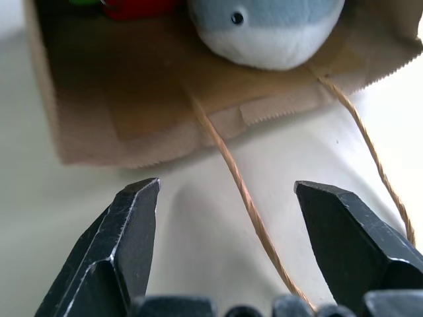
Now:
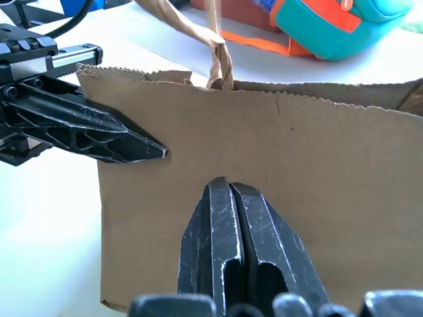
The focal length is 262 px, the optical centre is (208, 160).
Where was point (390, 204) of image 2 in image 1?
out of view
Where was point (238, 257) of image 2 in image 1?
moved
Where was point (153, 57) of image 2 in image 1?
out of view
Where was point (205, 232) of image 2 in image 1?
on the gripper
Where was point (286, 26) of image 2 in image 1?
out of view
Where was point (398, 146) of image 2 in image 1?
out of view
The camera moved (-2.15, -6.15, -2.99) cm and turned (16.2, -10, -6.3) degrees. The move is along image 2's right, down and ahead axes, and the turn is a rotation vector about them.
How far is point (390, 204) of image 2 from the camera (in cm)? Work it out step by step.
In image 1: out of view, so can't triangulate
Depth: about 9.7 cm
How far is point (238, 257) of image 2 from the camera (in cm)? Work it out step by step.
In image 1: it moved, so can't triangulate
Depth: about 5.8 cm
